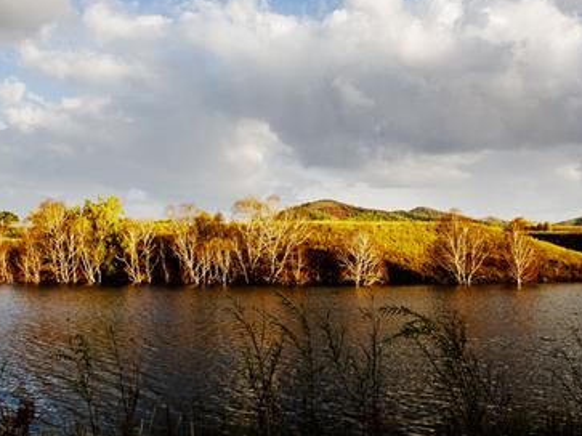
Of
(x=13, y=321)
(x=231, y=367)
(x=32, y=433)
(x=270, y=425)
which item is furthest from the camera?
(x=13, y=321)

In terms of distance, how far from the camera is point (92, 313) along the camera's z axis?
54443mm

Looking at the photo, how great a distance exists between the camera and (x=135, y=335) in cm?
4114

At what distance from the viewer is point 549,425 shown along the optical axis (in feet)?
42.3

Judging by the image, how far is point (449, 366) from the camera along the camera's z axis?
11.5m

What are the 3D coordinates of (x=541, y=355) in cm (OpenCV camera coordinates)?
(1471, 806, 3430)

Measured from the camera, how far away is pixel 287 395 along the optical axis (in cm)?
2547

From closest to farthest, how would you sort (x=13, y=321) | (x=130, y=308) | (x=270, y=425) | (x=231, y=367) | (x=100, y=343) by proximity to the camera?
(x=270, y=425)
(x=231, y=367)
(x=100, y=343)
(x=13, y=321)
(x=130, y=308)

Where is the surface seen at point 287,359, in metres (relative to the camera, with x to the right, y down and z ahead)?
(-0.20, 7.90, 32.08)

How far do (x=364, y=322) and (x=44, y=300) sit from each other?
41470 millimetres

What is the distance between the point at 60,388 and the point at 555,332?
1345 inches

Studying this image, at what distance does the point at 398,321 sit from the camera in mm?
48222

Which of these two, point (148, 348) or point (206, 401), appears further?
point (148, 348)

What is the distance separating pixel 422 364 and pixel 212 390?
11937 millimetres

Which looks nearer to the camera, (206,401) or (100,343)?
(206,401)

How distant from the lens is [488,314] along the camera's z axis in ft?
173

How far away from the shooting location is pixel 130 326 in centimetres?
4606

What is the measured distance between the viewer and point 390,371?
30.2 m

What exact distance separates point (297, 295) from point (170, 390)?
4701 centimetres

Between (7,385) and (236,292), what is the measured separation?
52.5 meters

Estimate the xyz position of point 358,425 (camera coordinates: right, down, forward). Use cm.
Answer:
(239, 743, 2084)

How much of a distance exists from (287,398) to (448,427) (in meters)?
13.4

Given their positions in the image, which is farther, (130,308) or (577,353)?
(130,308)
